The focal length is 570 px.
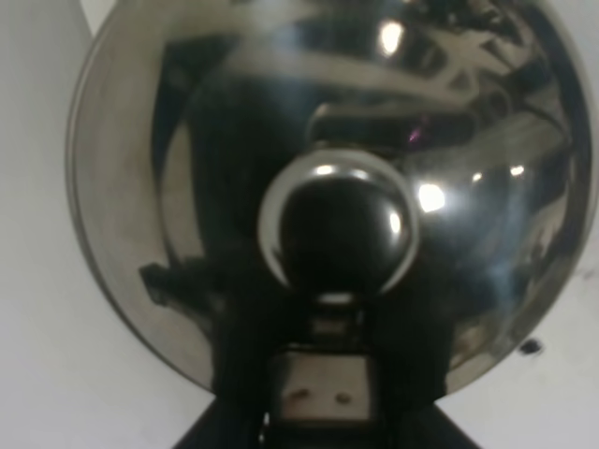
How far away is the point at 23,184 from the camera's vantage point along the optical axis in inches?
12.82

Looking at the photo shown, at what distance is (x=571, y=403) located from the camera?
0.879 feet

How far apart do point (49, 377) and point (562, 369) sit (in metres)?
0.29

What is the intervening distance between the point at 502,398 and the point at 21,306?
0.27 m

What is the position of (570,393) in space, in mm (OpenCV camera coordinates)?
(124, 77, 266)

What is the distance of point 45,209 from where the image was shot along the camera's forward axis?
1.108 ft

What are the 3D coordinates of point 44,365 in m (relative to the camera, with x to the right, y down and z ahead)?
(-0.157, 0.083, 0.347)

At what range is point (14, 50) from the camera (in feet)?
1.02

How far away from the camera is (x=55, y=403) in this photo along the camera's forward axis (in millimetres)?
355

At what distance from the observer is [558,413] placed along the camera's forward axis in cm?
27.4

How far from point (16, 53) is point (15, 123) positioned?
37 mm

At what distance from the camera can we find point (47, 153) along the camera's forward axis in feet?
1.10

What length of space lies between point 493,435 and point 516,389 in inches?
1.56

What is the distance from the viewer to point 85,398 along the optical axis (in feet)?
1.20

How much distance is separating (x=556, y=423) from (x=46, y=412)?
0.29 metres

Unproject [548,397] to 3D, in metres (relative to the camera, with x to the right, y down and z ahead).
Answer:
(0.117, 0.081, 0.274)

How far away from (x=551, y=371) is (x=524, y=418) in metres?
0.04

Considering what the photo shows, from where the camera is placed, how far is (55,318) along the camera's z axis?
350 millimetres
